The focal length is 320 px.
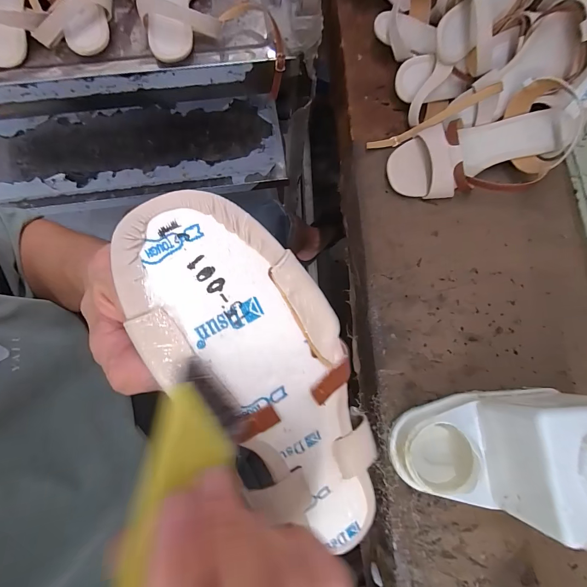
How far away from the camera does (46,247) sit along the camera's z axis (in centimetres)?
28.3

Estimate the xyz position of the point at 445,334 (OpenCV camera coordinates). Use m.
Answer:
(0.183, 0.050, 0.390)

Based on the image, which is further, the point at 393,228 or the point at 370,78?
the point at 370,78

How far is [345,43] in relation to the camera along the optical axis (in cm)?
49.0

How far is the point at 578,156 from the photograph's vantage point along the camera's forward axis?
45.6cm

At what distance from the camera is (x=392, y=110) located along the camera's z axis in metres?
0.462

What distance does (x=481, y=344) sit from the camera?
39.1cm

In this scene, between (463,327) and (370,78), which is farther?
(370,78)

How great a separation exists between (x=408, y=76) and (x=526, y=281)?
31.2cm

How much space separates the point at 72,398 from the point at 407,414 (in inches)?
13.04

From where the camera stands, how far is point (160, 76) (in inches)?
16.43

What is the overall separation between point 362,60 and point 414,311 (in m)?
0.382

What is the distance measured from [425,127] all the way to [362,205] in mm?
129

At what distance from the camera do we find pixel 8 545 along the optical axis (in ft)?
0.606

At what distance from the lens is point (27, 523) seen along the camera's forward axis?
19.6 centimetres

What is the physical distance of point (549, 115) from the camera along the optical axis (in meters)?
0.414

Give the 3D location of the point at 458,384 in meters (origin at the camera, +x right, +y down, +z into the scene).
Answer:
(0.193, 0.107, 0.378)

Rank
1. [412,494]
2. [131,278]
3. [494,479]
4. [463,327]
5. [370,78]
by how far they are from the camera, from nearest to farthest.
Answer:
[131,278] < [494,479] < [412,494] < [463,327] < [370,78]

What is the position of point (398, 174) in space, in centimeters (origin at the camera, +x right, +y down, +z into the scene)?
(13.8, -15.5, 42.3)

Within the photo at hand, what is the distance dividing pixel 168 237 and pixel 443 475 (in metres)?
0.355

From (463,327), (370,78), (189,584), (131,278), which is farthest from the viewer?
(370,78)

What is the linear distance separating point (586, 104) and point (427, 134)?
0.227m

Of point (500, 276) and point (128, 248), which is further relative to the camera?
point (500, 276)
